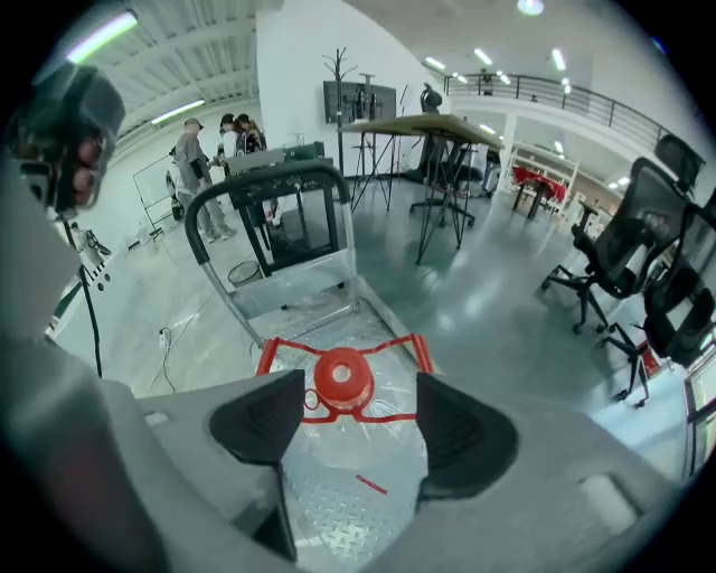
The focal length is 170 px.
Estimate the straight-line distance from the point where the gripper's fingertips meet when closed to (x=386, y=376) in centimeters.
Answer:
62.9

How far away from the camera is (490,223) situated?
158.2cm

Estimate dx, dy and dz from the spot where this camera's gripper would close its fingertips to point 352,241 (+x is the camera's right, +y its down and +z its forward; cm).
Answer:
(-1.9, -23.4, 51.5)

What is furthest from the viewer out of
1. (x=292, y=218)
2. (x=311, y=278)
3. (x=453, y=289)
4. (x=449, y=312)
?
(x=292, y=218)

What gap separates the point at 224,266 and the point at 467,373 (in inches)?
84.90

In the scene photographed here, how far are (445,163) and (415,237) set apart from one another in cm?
79.8

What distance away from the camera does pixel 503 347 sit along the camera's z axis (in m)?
0.585

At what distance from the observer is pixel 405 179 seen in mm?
3071

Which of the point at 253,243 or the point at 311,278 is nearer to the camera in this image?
the point at 311,278

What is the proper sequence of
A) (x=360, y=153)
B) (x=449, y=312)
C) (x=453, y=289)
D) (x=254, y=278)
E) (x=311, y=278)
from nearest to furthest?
(x=311, y=278), (x=449, y=312), (x=453, y=289), (x=254, y=278), (x=360, y=153)

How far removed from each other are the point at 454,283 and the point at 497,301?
0.850ft

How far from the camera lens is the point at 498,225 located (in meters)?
1.554

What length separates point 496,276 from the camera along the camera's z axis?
36.01 inches

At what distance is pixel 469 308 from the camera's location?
0.747m

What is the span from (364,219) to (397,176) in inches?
96.84

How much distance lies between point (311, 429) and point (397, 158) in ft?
12.841

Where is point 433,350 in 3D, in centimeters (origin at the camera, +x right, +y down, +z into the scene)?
(28.7, 24.0, 60.5)

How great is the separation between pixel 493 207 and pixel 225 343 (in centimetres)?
365.4

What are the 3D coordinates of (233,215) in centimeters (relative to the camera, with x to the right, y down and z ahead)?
(-242.5, -141.5, 264.4)

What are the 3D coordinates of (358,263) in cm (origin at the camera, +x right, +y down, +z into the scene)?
(-0.7, -15.3, 99.8)

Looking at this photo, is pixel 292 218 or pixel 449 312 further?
pixel 292 218

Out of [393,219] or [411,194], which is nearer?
[393,219]

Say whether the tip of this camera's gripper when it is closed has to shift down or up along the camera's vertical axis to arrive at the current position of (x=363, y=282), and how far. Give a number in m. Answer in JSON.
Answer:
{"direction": "up", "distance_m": 0.088}

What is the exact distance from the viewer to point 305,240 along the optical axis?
109.6 centimetres

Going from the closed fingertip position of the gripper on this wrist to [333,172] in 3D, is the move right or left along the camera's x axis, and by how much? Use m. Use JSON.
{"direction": "left", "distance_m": 0.074}

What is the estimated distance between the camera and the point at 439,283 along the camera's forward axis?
873 mm

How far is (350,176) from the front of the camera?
2.680 m
